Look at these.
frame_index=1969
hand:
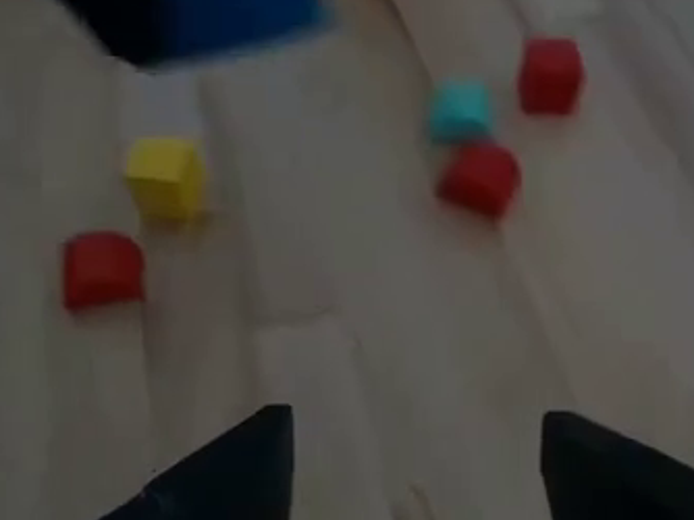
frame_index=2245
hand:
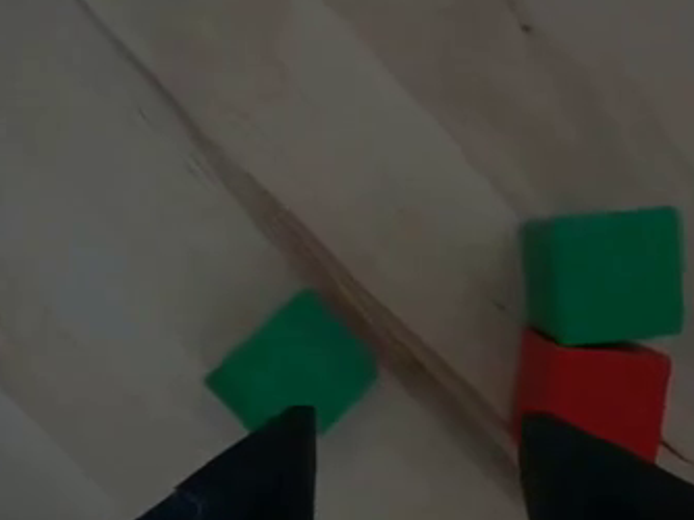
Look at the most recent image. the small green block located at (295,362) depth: 17.3 cm
